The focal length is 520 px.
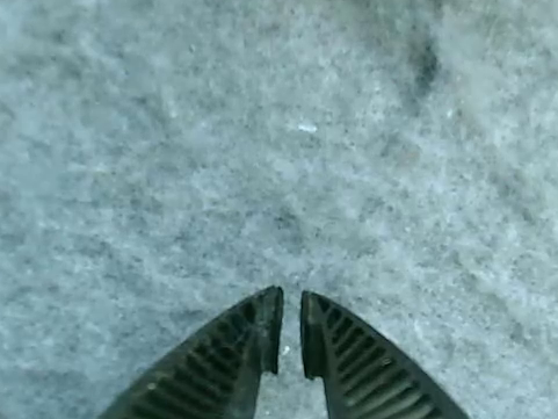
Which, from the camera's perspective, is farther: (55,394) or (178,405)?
(55,394)

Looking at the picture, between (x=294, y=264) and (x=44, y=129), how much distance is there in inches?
2.71

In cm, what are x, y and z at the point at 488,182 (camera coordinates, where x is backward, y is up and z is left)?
(-13.7, 0.7, -5.7)

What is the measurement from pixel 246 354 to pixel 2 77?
3.59 inches

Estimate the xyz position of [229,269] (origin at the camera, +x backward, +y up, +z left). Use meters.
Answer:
(-0.132, -0.015, 0.012)

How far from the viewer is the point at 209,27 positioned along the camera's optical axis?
0.453ft

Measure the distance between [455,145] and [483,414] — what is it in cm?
7.1

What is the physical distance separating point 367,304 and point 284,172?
4.0 centimetres

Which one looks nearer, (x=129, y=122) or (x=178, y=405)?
(x=178, y=405)

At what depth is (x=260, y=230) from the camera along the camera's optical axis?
13.4 cm

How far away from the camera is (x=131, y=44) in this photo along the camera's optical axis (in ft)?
0.447

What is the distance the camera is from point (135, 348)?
0.425 ft

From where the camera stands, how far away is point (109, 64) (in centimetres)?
13.6

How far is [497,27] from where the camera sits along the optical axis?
14.2cm

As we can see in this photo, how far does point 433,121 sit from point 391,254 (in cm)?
3.8

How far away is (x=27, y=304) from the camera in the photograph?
5.09 inches

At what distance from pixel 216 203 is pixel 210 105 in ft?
0.083

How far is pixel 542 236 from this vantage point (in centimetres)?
13.7

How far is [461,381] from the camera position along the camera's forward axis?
0.435 feet

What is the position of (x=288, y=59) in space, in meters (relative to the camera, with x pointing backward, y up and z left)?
(-0.138, 0.040, -0.002)
